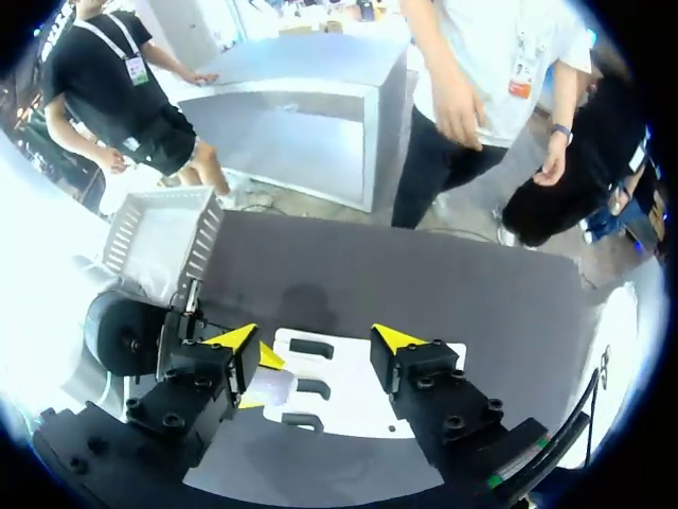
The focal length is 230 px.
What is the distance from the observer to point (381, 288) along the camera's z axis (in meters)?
0.328

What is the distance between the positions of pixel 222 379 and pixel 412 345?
0.255 ft

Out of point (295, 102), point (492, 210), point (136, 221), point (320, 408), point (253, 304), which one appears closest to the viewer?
point (320, 408)

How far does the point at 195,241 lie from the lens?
1.068ft

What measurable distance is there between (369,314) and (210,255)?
301 millimetres

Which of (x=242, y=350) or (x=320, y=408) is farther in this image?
(x=320, y=408)

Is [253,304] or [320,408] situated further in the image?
[253,304]

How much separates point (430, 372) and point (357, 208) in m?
1.217

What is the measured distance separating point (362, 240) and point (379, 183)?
35.46 inches

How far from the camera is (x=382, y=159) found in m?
0.969

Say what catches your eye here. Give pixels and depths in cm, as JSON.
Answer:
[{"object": "white perforated box", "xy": [160, 239], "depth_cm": 42.6}, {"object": "white board", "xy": [360, 407], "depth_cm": 26.3}, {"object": "case", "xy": [272, 389], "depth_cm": 13.0}]

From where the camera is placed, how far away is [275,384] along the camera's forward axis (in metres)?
0.133

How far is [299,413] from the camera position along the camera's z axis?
0.271 m

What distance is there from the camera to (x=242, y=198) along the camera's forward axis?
1.388m

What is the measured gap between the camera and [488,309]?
0.285 metres

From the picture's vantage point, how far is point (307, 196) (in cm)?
132.5

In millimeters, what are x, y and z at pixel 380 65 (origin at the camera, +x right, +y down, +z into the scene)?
(190, -634, 565)

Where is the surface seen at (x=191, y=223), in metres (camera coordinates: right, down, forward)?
(-0.295, -0.056, 0.428)
